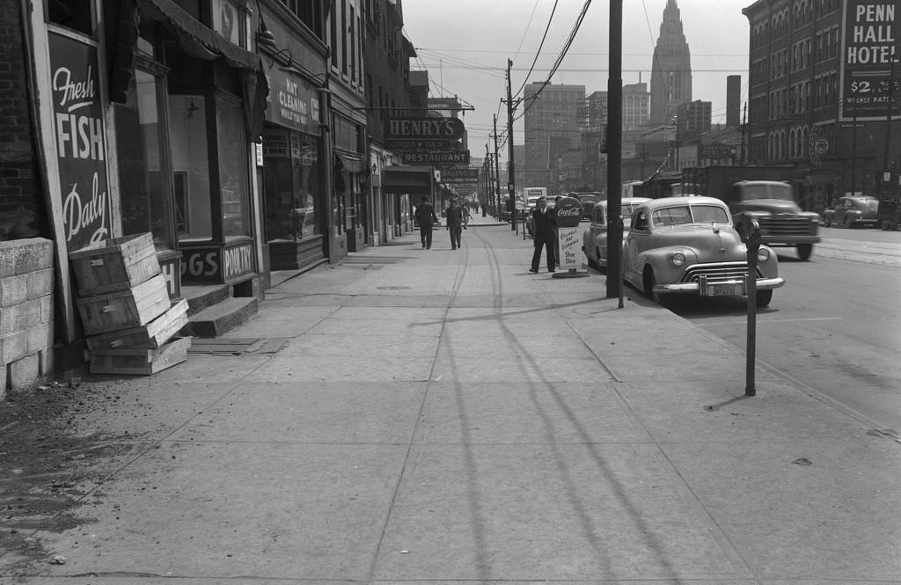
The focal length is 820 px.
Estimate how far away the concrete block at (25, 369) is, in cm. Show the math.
Edge pixels: (37, 353), (9, 389)
Physical span: about 37.3 cm
Span in the image = sqrt((37 - 9)^2 + (389 - 353)^2) = 46 px
Distance = focal length * physical span / span in the image = 820 * 37.3 / 46 = 664.9 cm
